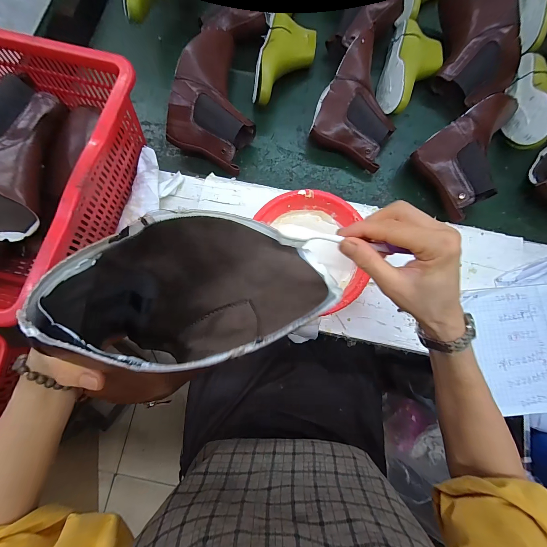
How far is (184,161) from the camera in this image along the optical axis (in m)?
0.534

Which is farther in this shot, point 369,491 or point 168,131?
point 168,131

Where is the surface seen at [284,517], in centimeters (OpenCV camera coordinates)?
(0.9, 19.7, 20.8)

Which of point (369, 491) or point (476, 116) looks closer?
point (369, 491)

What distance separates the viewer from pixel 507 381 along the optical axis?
0.427 m

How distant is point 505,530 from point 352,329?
0.858ft

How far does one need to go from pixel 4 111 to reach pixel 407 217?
1.766 ft

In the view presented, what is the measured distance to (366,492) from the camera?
0.775 ft

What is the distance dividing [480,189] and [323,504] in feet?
1.727

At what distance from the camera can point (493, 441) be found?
270mm

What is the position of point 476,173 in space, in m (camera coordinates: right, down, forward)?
(0.357, -0.176, 0.454)

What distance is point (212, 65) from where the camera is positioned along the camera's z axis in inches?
19.30

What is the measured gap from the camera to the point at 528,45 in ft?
1.839

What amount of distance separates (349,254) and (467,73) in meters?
0.578

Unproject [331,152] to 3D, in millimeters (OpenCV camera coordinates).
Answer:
(122, -255, 542)

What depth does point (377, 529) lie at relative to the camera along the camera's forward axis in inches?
7.67

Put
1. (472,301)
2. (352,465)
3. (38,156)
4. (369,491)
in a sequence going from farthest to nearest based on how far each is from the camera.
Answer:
(472,301)
(38,156)
(352,465)
(369,491)

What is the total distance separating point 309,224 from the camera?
1.477 feet

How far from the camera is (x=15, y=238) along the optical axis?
1.176 ft

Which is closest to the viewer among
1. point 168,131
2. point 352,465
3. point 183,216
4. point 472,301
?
point 183,216

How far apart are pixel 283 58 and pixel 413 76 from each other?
0.827 feet

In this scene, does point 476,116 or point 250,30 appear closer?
point 476,116

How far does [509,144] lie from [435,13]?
0.362 meters
